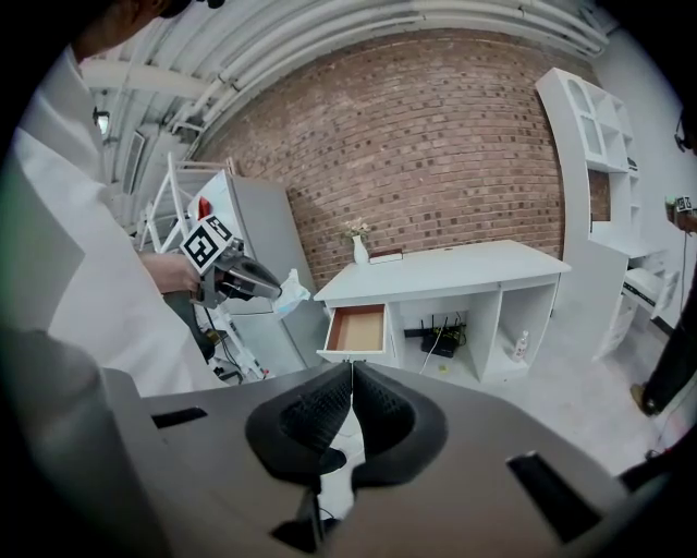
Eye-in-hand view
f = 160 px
Input: What's the camera depth reading for point (404, 165) (mm)?
Output: 1058 millimeters
Input: Tell me how far into the scene the drawer located at (358, 329) sits, measured from the camera. [mm]
Output: 946 millimeters
Input: How far is the packet located at (292, 291) from me, looking through this camera (mm)?
Output: 301 millimeters
Input: Quick one: depth of point (244, 215) (mm)?
Output: 887 millimeters
Input: What's the distance to point (452, 240) from the camera position (mm)?
Output: 1153 millimeters
Input: Based on this photo, what's the distance between the packet located at (292, 291) and the drawer located at (358, 329) (mm)?
Output: 722 millimeters
